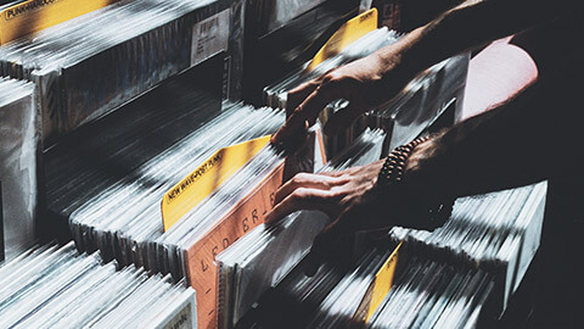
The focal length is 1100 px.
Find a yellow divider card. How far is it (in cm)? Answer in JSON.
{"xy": [207, 179], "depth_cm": 232.4}
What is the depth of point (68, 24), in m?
2.347
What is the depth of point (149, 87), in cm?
244.8
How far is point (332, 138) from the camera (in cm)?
273.5
